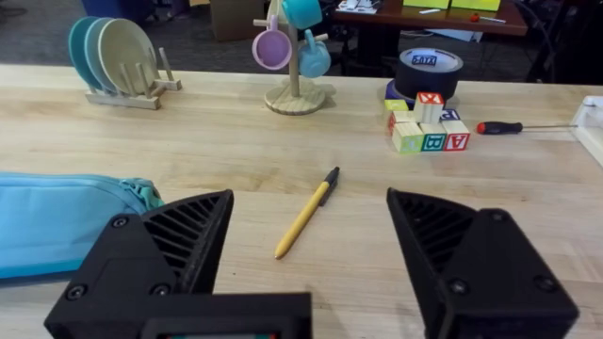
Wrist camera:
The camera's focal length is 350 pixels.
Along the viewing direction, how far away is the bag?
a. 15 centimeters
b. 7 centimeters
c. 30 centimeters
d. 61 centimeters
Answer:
c
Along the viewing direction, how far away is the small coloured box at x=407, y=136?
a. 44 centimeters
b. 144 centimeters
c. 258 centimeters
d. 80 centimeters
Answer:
a
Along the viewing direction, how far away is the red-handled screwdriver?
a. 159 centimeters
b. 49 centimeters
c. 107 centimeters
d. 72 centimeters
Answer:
b
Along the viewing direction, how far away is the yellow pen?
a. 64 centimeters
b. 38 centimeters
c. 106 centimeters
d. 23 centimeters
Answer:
b
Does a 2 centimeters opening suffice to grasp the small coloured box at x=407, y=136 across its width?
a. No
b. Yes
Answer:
a
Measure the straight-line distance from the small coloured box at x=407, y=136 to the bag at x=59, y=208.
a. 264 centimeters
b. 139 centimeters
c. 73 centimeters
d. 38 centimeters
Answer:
d
